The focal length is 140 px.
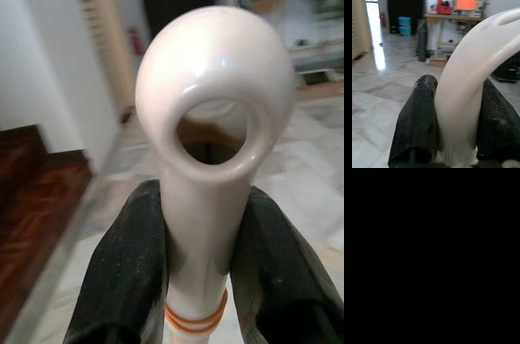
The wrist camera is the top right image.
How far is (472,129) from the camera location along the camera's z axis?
0.06 meters

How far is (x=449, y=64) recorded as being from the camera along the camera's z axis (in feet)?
0.21

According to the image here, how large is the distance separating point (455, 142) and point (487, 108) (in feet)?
0.07

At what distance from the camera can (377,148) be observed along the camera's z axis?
926 mm

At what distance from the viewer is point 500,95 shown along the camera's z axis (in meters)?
0.07

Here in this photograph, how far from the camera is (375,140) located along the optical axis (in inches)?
38.08

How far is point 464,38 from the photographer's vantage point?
6.9 centimetres

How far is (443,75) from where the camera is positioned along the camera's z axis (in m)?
0.06

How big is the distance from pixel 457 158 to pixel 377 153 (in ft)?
3.28

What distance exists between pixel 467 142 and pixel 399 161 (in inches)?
1.26

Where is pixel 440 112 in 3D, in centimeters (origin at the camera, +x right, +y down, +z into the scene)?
(0.2, 1.2, 6.2)

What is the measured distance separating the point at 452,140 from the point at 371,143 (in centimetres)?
105.7

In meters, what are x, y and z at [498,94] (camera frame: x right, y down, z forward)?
(0.031, 0.005, 0.069)

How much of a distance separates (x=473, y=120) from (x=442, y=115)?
14 mm

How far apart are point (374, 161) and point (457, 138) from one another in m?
0.99

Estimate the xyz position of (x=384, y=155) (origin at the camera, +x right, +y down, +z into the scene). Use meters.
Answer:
(-0.324, 0.450, 0.896)

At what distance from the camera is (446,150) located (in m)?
0.07

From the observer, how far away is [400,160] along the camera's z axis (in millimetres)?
64
